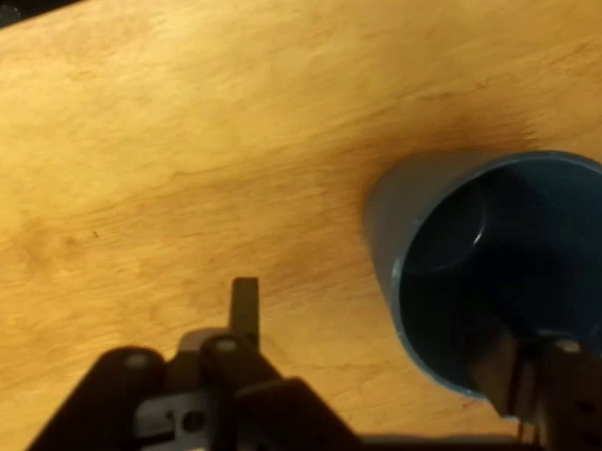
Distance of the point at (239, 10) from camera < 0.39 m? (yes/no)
yes
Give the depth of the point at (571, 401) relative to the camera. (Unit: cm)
10.0 cm
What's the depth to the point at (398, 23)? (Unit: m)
0.227 m
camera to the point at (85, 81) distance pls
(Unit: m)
0.217 m
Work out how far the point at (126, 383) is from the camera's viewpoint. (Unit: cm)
10.4 cm
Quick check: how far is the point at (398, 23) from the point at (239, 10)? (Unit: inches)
2.4 in
